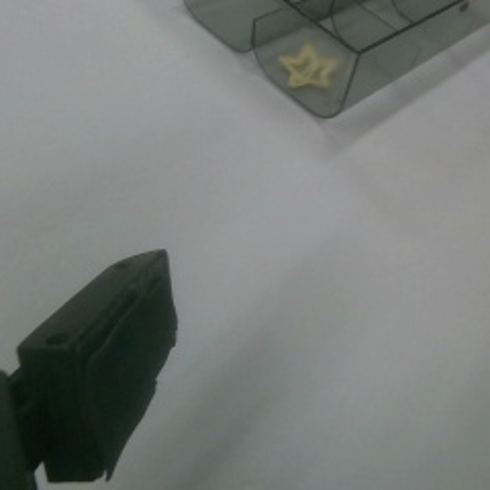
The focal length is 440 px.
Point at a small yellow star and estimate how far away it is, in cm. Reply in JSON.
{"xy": [311, 68], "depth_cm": 20.2}
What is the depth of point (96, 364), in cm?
6.4
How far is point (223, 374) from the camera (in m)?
0.148
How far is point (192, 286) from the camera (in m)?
0.162
